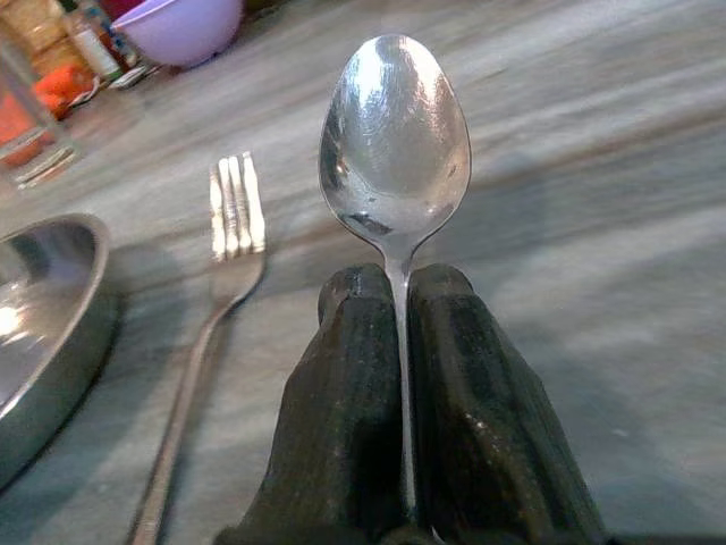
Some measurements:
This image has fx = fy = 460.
1. Tell me the distance from the viewpoint to pixel (523, 63).
I'd estimate 206 mm.
2. Pixel (368, 86) to pixel (357, 98), how far?
About 4 mm, straight-line.
3. Not the pixel distance, the real one: how far is pixel (669, 78) from pixel (631, 521)?
Around 146 mm.
4. Does pixel (368, 86) or pixel (39, 52) sit farther from the camera?
The farther one is pixel (39, 52).
5. I need to know which is nearer the camera, pixel (669, 78) or pixel (567, 361).
Pixel (567, 361).
6. Find the distance between pixel (39, 52) and pixel (567, 361).
About 727 mm apart.
7. Pixel (357, 98): less than 200 mm from camera? True or false?
True.
